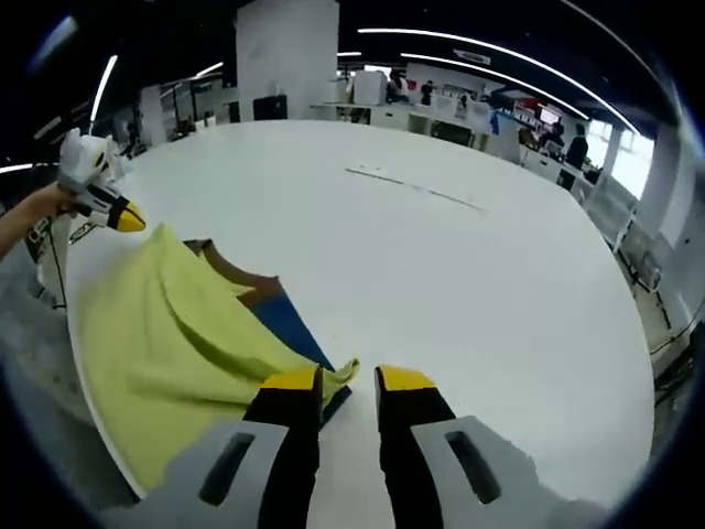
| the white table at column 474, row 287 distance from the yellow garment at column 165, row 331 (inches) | 12.6 |
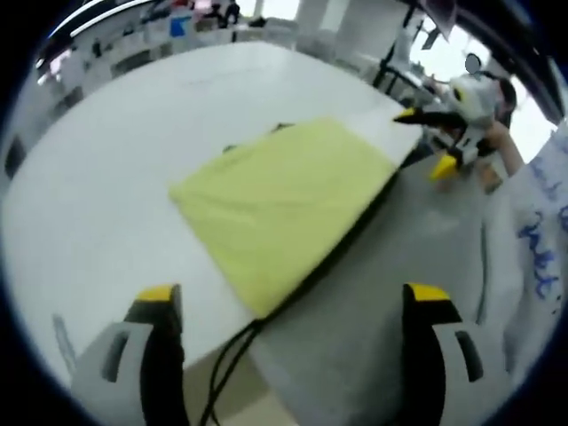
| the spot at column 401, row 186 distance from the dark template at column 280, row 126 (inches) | 10.4 |
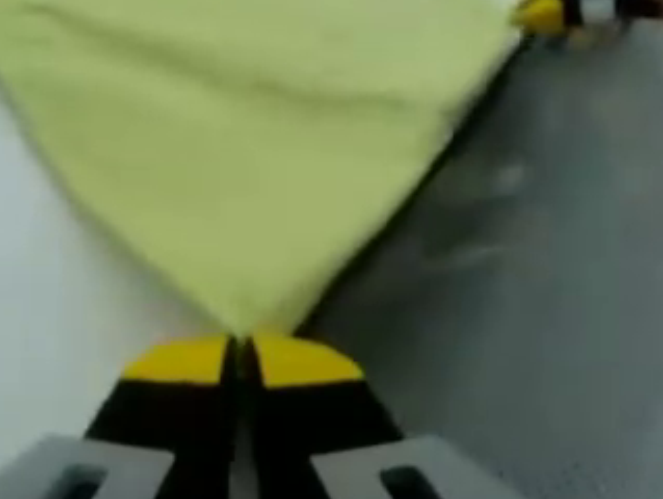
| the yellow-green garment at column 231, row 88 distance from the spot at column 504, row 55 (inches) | 11.5 |
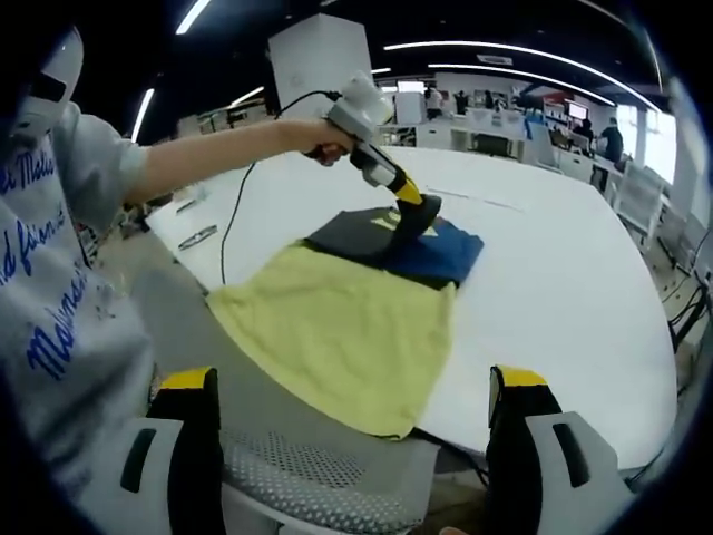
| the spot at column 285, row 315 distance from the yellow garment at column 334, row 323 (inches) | 3.0 |
